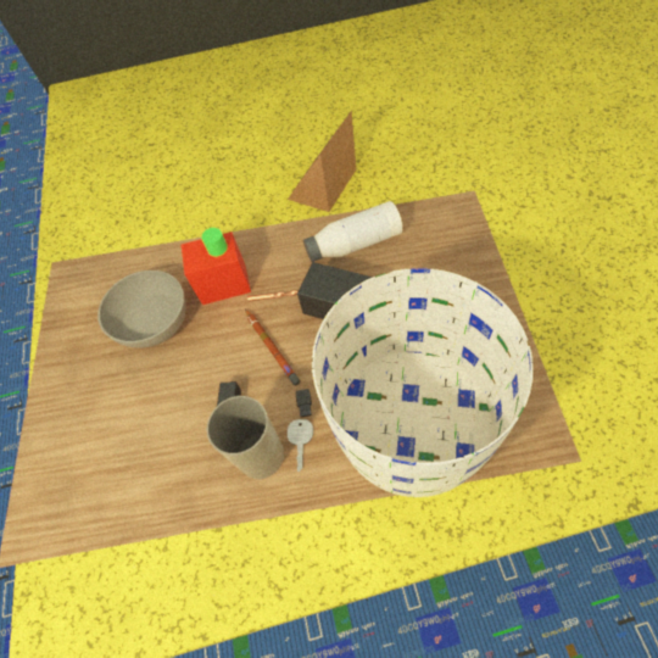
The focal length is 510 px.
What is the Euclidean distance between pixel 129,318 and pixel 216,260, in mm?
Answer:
135
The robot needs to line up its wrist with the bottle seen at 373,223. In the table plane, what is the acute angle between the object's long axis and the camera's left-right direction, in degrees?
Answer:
22
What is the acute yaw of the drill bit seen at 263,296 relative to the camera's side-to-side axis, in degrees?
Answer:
4
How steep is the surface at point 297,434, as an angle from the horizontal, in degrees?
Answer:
0
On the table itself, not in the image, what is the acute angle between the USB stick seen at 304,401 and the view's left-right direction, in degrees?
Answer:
81
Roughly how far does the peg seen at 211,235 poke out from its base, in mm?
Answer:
23
